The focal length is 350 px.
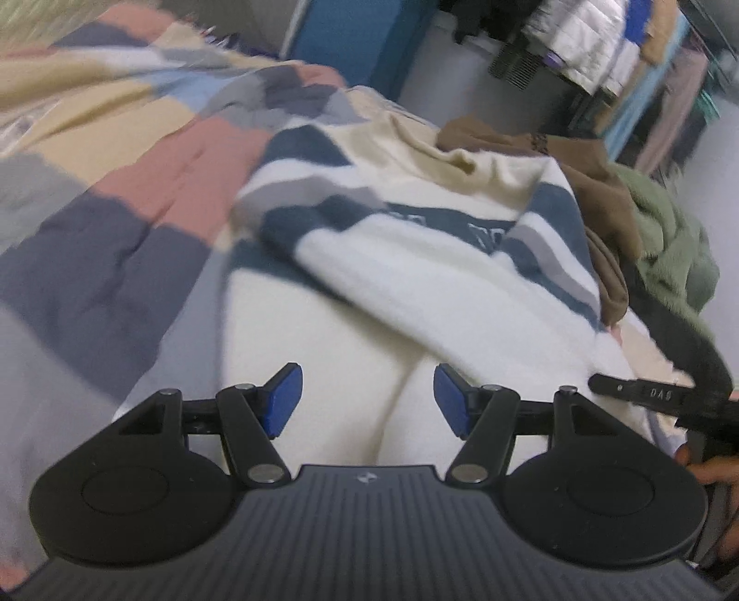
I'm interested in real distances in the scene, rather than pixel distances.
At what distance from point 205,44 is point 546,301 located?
0.908 meters

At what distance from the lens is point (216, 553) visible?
0.121ft

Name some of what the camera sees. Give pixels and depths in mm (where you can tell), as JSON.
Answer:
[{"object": "rack", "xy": [623, 55]}, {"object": "patchwork bed cover", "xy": [115, 184], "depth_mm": 286}]

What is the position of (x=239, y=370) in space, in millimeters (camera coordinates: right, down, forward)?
(-81, 50, 199)

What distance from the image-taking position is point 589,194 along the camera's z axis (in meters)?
0.530

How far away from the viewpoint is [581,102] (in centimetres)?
131.0

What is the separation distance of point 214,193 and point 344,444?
0.901ft

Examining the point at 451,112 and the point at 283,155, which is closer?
the point at 283,155

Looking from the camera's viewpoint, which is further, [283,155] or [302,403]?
[283,155]

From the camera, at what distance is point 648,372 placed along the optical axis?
1.471ft

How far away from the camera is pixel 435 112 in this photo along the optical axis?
2.256 meters

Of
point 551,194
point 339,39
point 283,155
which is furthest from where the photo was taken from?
point 339,39

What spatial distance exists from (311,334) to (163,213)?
0.201 metres

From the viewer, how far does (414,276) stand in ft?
0.961

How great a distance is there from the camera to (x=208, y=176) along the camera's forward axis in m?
0.342

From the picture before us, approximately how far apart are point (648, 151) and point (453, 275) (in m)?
1.830

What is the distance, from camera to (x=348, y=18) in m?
1.169

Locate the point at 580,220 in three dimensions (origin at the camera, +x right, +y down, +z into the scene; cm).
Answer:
(31.6, -10.4, 44.4)
